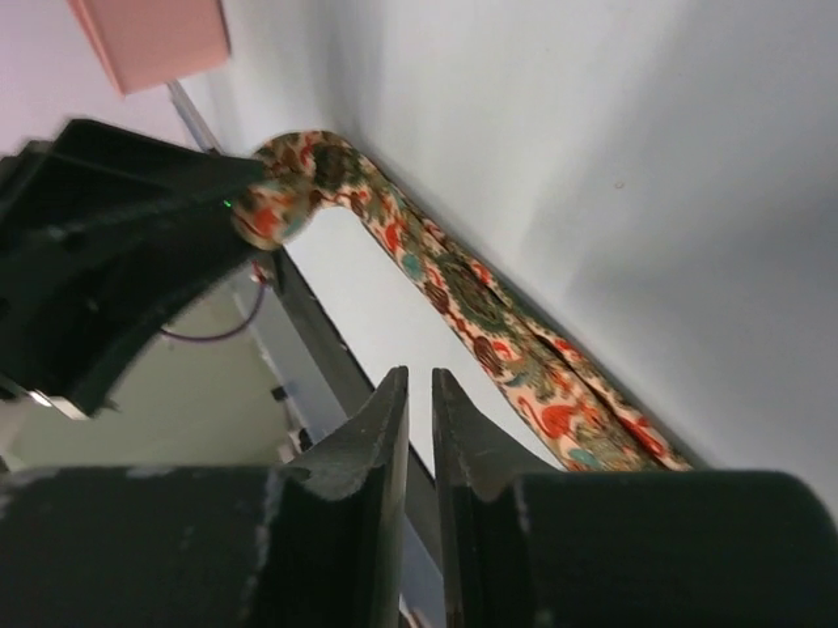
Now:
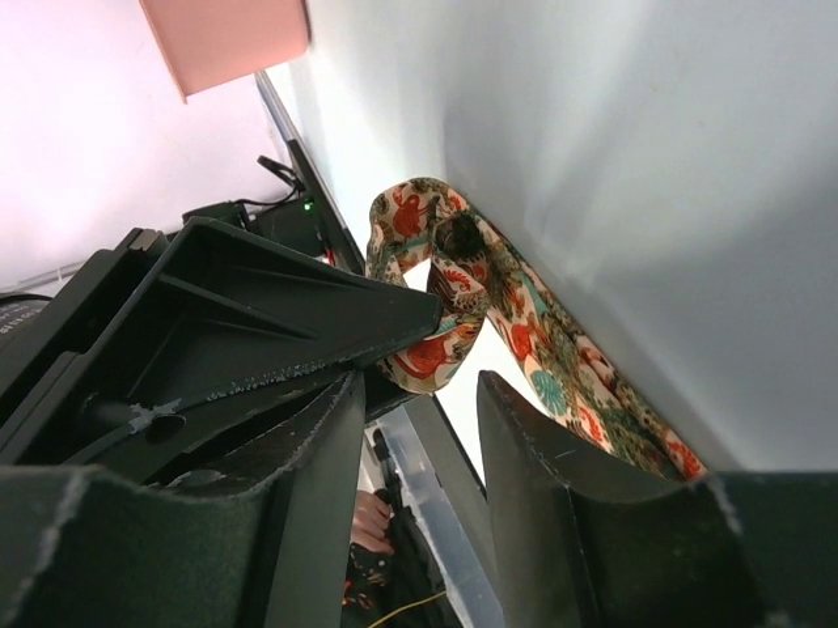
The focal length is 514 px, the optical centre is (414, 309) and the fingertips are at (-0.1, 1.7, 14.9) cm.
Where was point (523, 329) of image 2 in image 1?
[392, 227]
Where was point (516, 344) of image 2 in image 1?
[389, 242]
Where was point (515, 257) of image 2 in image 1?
[386, 178]
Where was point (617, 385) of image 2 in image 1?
[446, 242]
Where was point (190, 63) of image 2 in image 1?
[128, 62]
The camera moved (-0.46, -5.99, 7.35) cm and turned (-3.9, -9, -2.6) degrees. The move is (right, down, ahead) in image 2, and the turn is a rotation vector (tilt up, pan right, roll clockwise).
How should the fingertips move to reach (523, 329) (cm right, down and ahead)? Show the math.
Match in image 1: (392, 227)
Lens distortion: small
With the camera's turn undone = (392, 227) rotated by (3.9, 9, 2.6) degrees = (478, 191)
Shift in y = 191 - 329 = -138 px
Pixels from centre = 191 - 309 = -118 px
Depth = (focal length · move down - pixels from centre · move ahead) / shift = (514 · (-5.99) - (-118) · 7.35) / (-138) = (-3078.86 - (-867.3)) / (-138) = -2211.56 / (-138) = 16.0 cm
Right of the camera = (x - centre x) · depth / focal length = (523 - 414) · 16.0 / 514 = 3.4 cm
Down from the camera = (y - centre y) · depth / focal length = (329 - 309) · 16.0 / 514 = 0.6 cm
Offset = (right, down, depth) - fingertips = (3.4, 0.6, 16.0) - (-0.1, 1.7, 14.9) = (3.5, -1.1, 1.1) cm
Would closing now pinch that exact spot? maybe
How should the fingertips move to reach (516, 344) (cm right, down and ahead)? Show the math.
Match in image 1: (389, 242)
Lens distortion: small
With the camera's turn undone = (389, 242) rotated by (3.9, 9, 2.6) degrees = (474, 206)
Shift in y = 206 - 344 = -138 px
Pixels from centre = 206 - 309 = -103 px
Depth = (focal length · move down - pixels from centre · move ahead) / shift = (514 · (-5.99) - (-103) · 7.35) / (-138) = (-3078.86 - (-757.05)) / (-138) = -2321.81 / (-138) = 16.8 cm
Right of the camera = (x - centre x) · depth / focal length = (516 - 414) · 16.8 / 514 = 3.3 cm
Down from the camera = (y - centre y) · depth / focal length = (344 - 309) · 16.8 / 514 = 1.1 cm
Offset = (right, down, depth) - fingertips = (3.3, 1.1, 16.8) - (-0.1, 1.7, 14.9) = (3.4, -0.6, 1.9) cm
Would closing now pinch that exact spot? no
